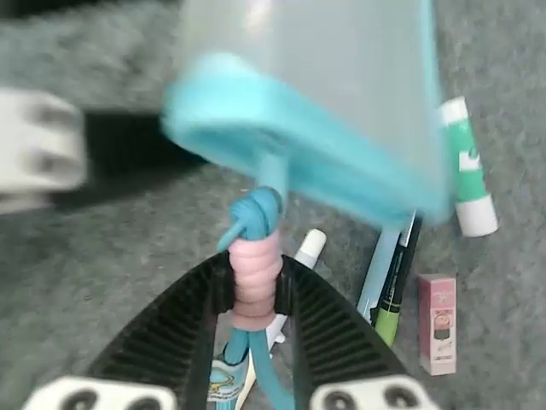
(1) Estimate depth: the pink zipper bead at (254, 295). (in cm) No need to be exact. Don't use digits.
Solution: Twelve centimetres
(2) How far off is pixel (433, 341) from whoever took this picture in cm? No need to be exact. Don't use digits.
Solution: Twenty-three centimetres
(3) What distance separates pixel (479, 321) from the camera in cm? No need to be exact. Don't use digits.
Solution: Twenty-five centimetres
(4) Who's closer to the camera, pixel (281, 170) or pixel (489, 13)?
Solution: Pixel (281, 170)
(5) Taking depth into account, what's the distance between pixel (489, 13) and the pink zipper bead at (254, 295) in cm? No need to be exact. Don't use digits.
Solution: Twenty-three centimetres
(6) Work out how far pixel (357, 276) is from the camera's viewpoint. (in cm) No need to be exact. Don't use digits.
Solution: Twenty-four centimetres
